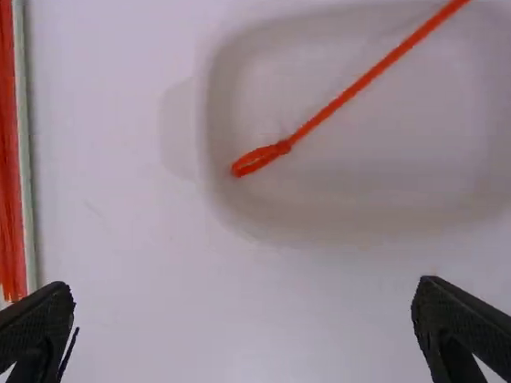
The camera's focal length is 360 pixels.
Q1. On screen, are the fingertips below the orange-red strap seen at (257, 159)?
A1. Yes.

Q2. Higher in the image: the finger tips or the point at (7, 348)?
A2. The finger tips.

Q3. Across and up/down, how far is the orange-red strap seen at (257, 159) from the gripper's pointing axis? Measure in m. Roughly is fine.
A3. 0.01 metres right / 0.03 metres down.

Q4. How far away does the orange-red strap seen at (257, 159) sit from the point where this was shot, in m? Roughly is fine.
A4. 0.25 metres.

